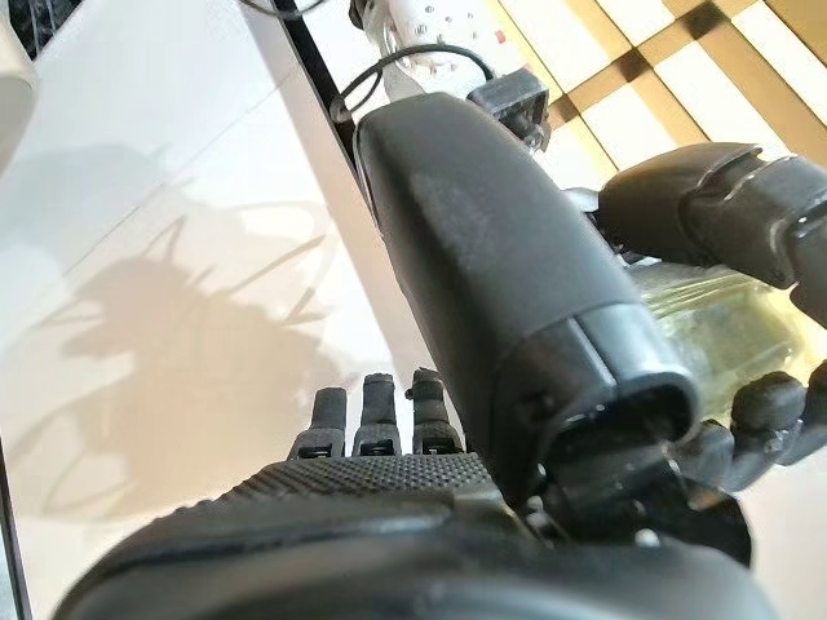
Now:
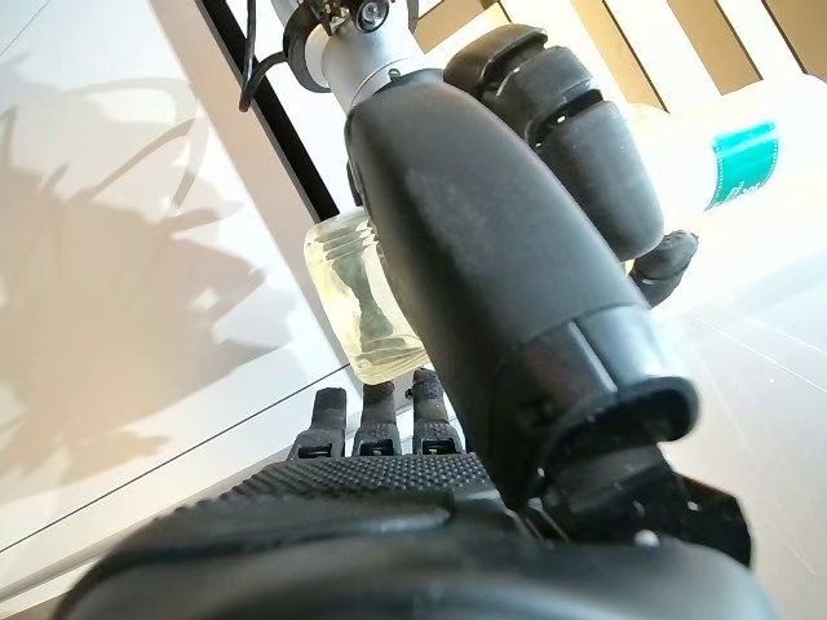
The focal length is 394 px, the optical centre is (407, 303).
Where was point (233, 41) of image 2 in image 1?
hidden
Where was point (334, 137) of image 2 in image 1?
hidden
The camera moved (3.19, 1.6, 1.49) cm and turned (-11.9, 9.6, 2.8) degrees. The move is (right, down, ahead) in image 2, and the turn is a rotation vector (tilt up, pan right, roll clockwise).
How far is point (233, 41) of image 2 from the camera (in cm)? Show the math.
Same point in image 1: hidden, so can't triangulate
Depth by eye ~ 31.6 cm
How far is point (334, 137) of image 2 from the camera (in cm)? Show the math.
Same point in image 1: hidden, so can't triangulate
Depth by eye ~ 29.3 cm
